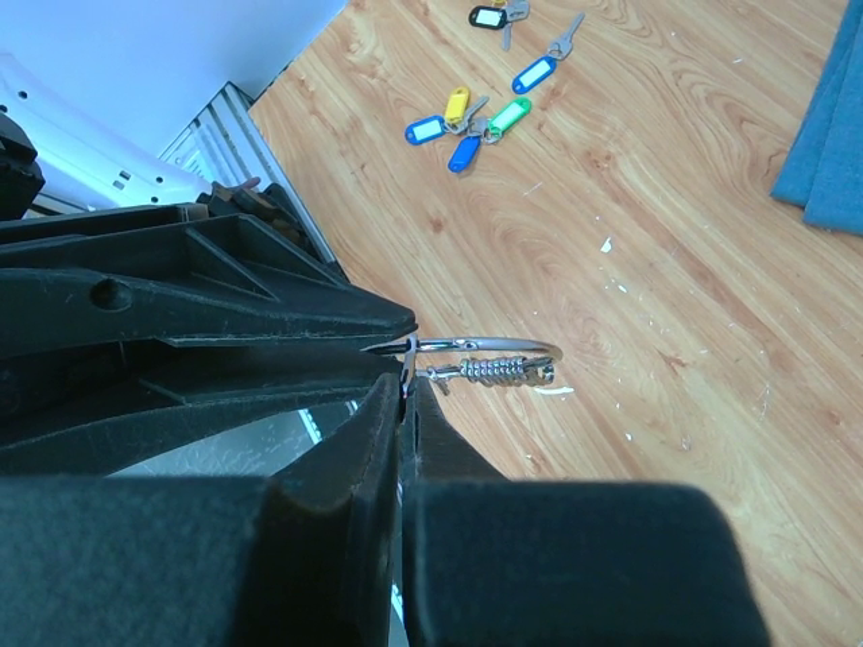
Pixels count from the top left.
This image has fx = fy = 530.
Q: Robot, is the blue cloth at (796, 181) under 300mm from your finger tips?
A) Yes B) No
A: B)
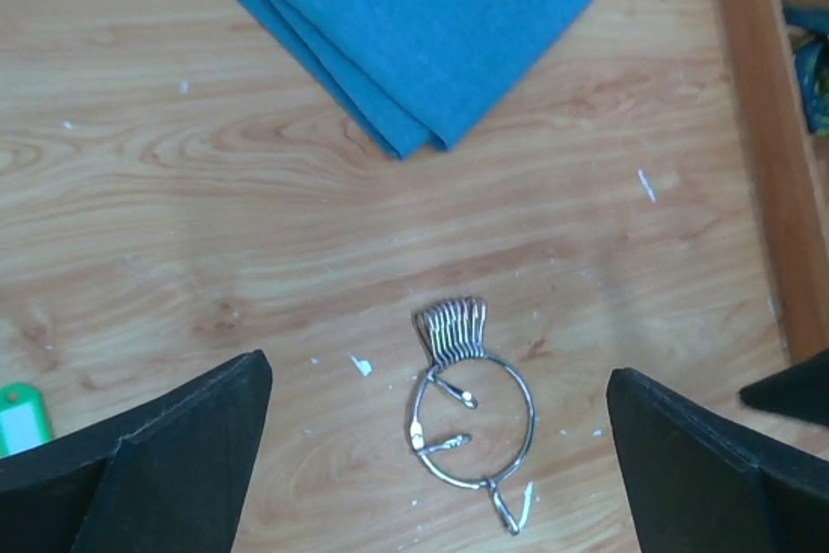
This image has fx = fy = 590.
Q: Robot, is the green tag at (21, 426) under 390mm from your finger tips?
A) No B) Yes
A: B)
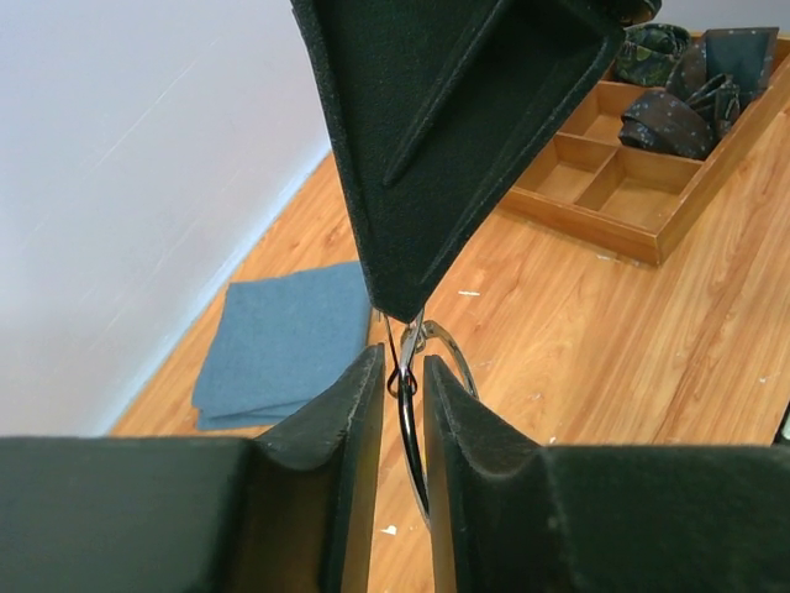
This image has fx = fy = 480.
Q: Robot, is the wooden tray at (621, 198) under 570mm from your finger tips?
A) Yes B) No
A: A)
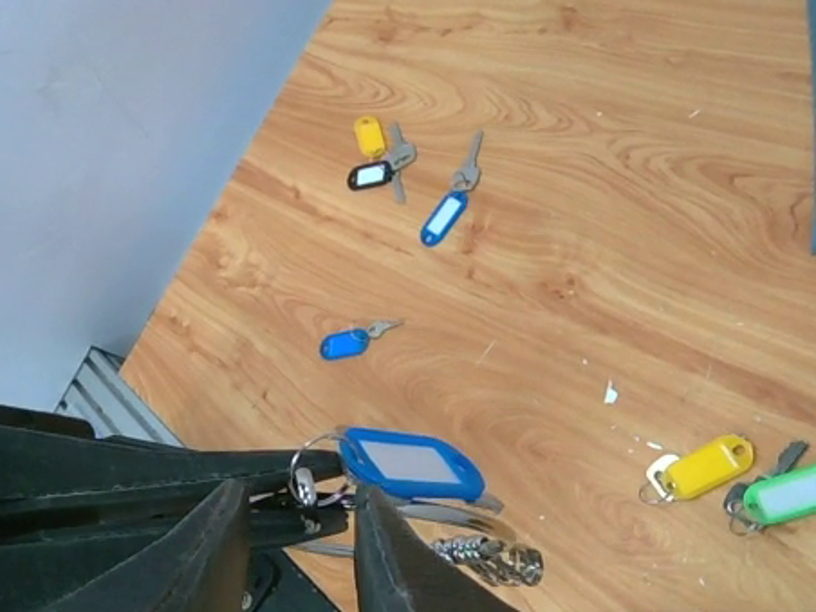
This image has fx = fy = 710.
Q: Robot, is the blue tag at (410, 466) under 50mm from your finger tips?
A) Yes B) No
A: A)
